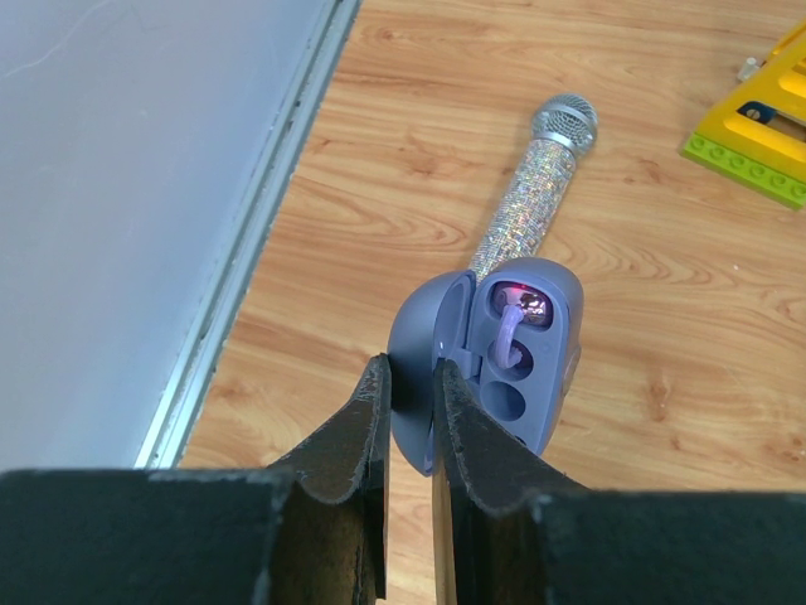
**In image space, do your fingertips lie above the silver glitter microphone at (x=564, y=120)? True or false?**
False.

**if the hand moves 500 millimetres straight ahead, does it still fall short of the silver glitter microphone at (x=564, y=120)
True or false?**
False.

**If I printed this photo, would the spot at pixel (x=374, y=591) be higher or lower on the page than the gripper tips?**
Lower.

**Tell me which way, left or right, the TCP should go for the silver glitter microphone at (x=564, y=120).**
right

